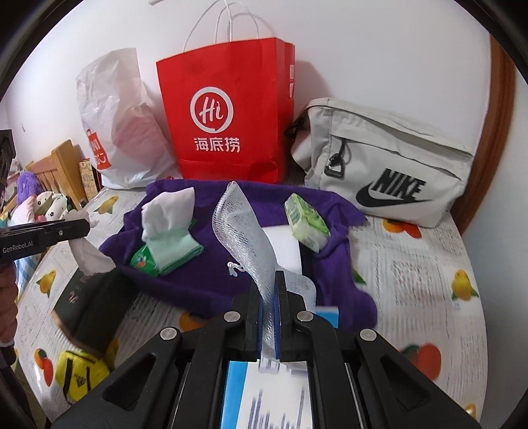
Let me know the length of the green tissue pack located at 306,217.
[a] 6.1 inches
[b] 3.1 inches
b
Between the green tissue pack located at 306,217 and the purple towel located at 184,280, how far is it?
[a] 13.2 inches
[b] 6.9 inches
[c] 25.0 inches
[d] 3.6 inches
b
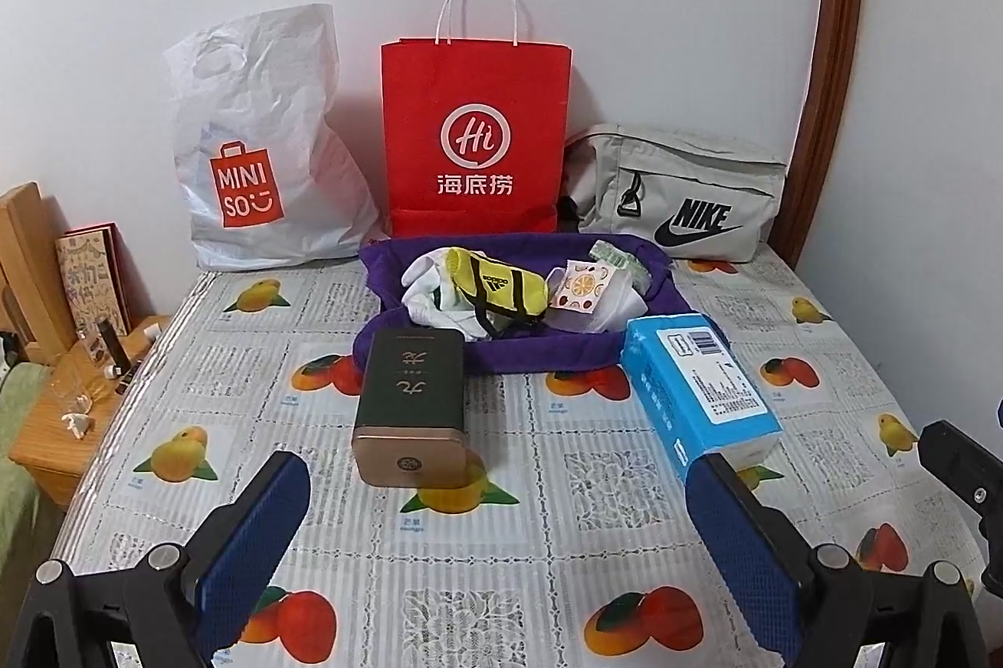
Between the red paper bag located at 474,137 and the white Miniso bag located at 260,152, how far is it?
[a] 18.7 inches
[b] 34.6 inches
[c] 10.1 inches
c
